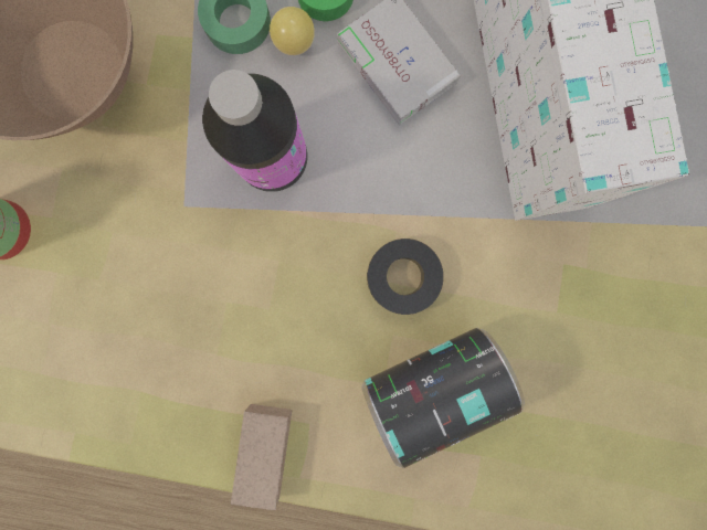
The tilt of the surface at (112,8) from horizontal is 61°.
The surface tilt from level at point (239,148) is 56°.
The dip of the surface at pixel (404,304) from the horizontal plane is 0°.
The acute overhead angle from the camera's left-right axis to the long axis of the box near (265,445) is 82°.
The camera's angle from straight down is 2°.
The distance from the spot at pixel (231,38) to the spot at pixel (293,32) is 58 millimeters.
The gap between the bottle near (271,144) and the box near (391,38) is 76 millimeters.
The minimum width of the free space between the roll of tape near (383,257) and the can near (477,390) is 32 millimeters.
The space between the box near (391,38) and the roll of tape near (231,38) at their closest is 63 millimeters.
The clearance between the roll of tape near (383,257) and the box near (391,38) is 103 millimeters.
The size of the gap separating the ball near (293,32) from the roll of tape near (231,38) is 6 millimeters.
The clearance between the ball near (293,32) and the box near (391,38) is 20 millimeters.
